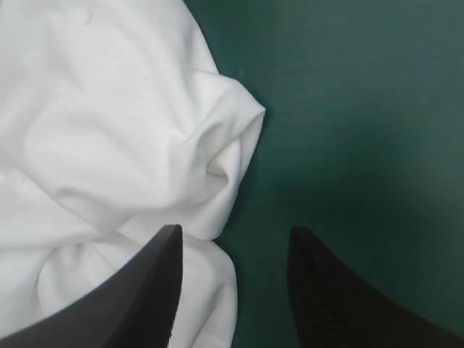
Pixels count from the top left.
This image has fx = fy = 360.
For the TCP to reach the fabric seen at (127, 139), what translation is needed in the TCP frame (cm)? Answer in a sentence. To land the fingertips on the fabric seen at (127, 139), translate the gripper 5.3 centimeters to the left, 1.9 centimeters up and 6.6 centimeters forward.
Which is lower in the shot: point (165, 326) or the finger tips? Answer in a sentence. In the shot, point (165, 326) appears lower than the finger tips.
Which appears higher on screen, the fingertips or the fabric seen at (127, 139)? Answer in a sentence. In the picture, the fabric seen at (127, 139) appears higher than the fingertips.
